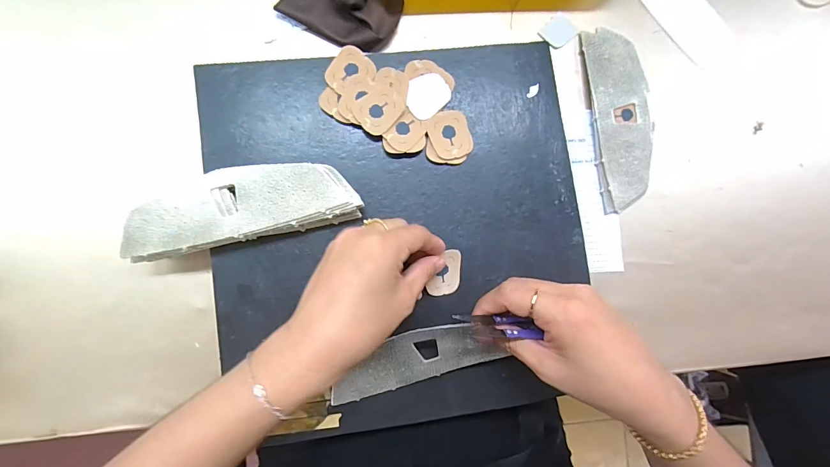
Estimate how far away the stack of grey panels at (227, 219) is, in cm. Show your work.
Opposite edges: (120, 249), (362, 199)
True span ≈ 19.0 cm
Span in the image = √((362 − 120)² + (249 − 199)²) = 247 px
Focal length ≈ 380 px
Distance = focal length × true span ÷ span in the image = 380 × 19.0 ÷ 247 = 29.2 cm
